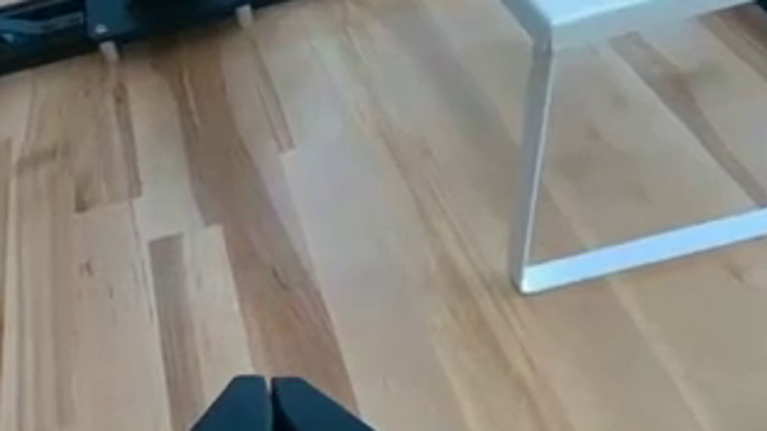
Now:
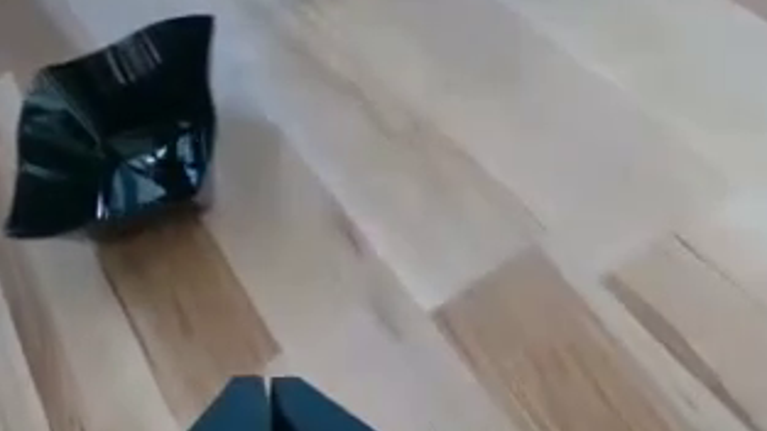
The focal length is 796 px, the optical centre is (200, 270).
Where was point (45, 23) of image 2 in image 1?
[262, 197]
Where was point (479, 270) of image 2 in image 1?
out of view
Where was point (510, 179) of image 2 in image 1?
out of view
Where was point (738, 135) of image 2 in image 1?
out of view
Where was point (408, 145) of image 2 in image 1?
out of view
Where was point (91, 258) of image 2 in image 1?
out of view
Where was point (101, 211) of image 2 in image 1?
hidden
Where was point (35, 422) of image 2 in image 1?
out of view
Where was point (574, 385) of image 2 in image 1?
out of view
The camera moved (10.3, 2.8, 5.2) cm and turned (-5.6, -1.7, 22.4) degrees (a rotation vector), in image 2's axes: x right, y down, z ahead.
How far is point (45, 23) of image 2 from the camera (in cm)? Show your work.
In image 1: (262, 197)
Lens distortion: small
With the camera's turn undone = (262, 197) rotated by (5.6, 1.7, -22.4) degrees = (238, 96)
Parallax in x = 238 - 45 = 193 px
Pixels from centre = 238 - 200 = 38 px
Depth = (focal length × move right - pixels from centre × move ahead) / parallax = (796 × 10.3 - 38 × 5.2) / 193 = (8198.8 - 197.6) / 193 = 8001.2 / 193 = 41.5 cm
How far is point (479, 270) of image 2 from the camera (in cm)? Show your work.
In image 1: out of view, so can't triangulate
Depth by eye ≈ 24.4 cm
